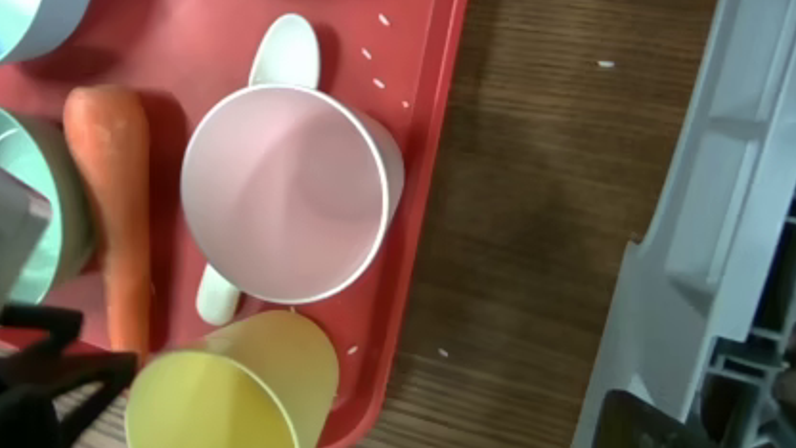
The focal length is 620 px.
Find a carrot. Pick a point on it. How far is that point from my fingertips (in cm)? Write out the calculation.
Where the fingertips would meet: pixel (317, 418), depth ≈ 9.5 cm
Carrot: pixel (102, 117), depth ≈ 28.7 cm
Ahead = object depth − fingertip depth = 28.7 − 9.5 = 19.2 cm
Right of the fingertips ≈ -10.0 cm
Down from the fingertips ≈ -6.8 cm
Total distance = √(ahead² + right² + down²) = √(19.2² + (-10.0)² + (-6.8)²) = 22.7 cm
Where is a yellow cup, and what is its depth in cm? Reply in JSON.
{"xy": [230, 395], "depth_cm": 30.1}
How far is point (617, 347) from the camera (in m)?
0.24
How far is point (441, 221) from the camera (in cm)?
28.2
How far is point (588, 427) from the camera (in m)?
0.26
